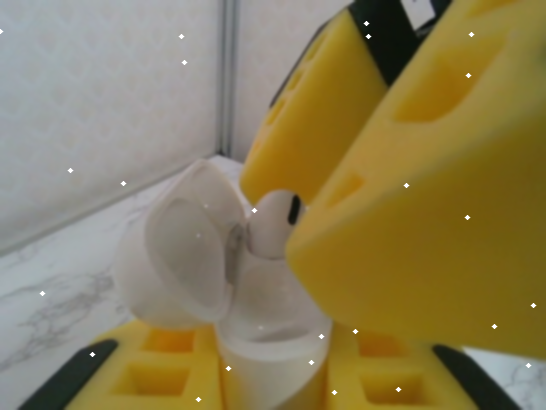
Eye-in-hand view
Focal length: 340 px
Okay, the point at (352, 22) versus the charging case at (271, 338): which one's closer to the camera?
The charging case at (271, 338)
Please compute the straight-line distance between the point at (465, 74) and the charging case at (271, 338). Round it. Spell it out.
Two inches
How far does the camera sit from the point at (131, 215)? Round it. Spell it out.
Twenty-three inches
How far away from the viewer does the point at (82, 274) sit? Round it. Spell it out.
Eighteen inches
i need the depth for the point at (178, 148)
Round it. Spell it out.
Thirty inches
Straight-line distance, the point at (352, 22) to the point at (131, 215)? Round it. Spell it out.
Twenty-two inches
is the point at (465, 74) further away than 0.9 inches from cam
Yes
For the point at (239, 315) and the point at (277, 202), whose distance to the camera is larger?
The point at (277, 202)
